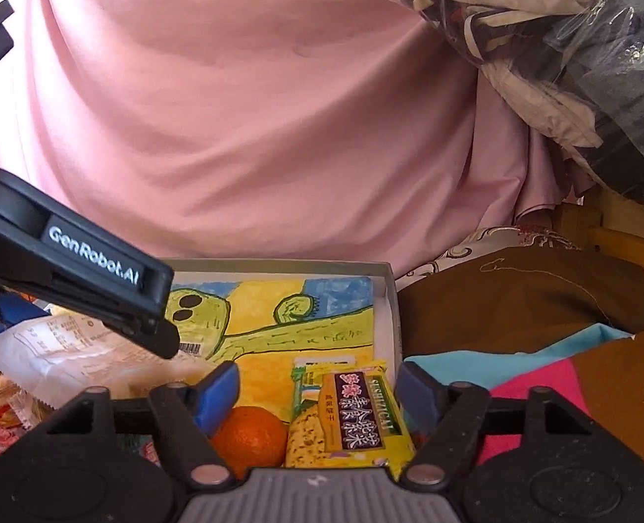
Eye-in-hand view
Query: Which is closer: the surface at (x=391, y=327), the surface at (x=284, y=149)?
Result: The surface at (x=391, y=327), by the look of it.
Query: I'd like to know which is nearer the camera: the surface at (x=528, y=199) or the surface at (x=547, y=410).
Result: Pretty sure it's the surface at (x=547, y=410).
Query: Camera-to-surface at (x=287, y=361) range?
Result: About 10.3 in.
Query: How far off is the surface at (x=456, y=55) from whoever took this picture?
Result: 14.9 in.
